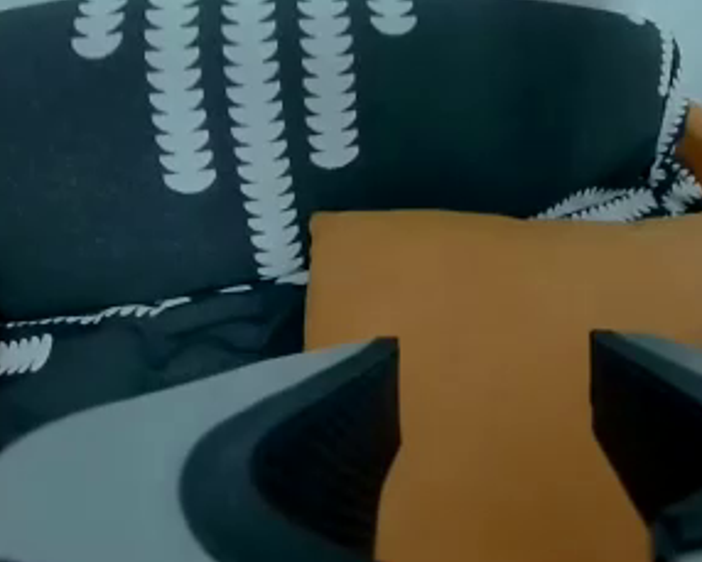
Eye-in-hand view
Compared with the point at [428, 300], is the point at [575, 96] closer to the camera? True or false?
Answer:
False.
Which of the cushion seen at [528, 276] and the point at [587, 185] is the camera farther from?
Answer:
The point at [587, 185].
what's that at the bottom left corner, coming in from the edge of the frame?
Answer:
That's one of the gripper's own fingers, grey with a black inner pad.
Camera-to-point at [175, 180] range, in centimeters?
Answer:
~33.7 cm.
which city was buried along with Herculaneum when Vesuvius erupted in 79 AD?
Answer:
Pompeii
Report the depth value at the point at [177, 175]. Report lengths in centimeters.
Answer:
~33.5 cm.
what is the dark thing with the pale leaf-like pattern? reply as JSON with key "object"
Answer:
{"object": "fabric-covered sofa"}
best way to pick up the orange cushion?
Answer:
Pinch a fold of the fabric near a corner or edge and lift slowly, since it's soft and will deform.
